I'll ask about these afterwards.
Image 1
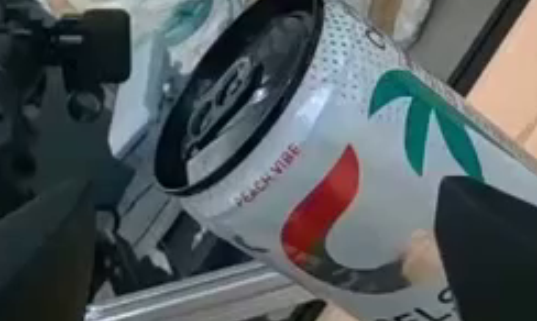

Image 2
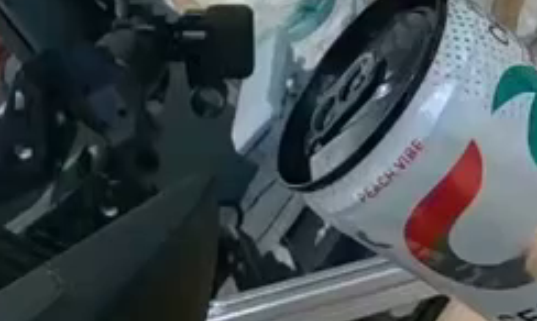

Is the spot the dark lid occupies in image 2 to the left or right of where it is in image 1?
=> right
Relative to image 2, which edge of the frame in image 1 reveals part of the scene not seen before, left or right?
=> right
